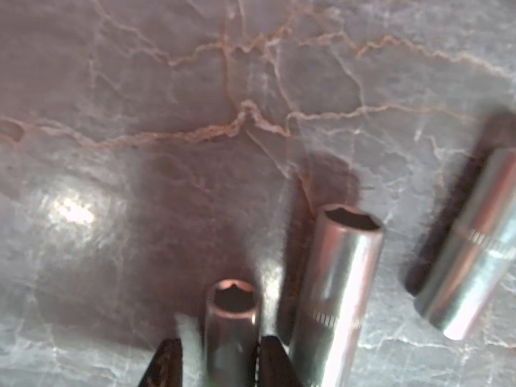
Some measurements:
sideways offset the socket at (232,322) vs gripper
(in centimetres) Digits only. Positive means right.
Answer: 0.3
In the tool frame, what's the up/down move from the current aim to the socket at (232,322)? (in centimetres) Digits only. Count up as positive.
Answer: 1.7
